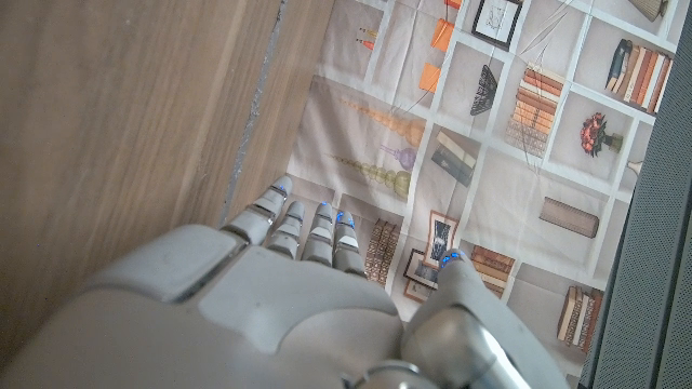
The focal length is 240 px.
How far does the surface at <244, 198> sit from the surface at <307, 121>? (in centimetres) 27.1 cm.
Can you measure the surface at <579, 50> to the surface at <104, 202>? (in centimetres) 86.8 cm.
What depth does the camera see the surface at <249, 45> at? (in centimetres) 21.7 cm.
